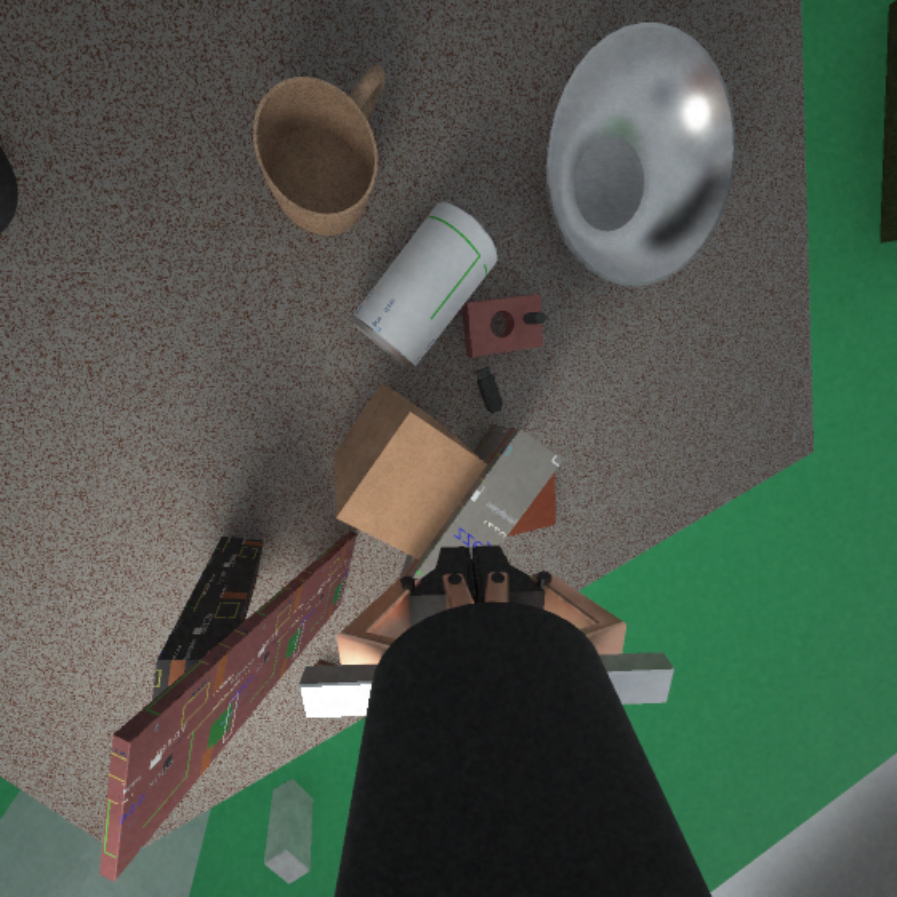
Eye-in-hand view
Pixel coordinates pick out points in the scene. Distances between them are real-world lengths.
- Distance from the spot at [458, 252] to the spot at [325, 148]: 0.134 m
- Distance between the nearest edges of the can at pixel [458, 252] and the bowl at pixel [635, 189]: 0.057 m
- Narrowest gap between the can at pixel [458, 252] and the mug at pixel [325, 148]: 0.040 m
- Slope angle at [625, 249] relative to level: 34°
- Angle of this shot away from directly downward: 23°
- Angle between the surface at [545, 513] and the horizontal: 0°
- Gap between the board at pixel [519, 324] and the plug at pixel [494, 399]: 0.013 m
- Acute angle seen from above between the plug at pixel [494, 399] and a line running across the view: 69°
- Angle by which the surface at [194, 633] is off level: 90°
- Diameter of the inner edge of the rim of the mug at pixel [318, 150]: 0.074 m
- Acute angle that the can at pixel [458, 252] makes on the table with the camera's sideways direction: 50°
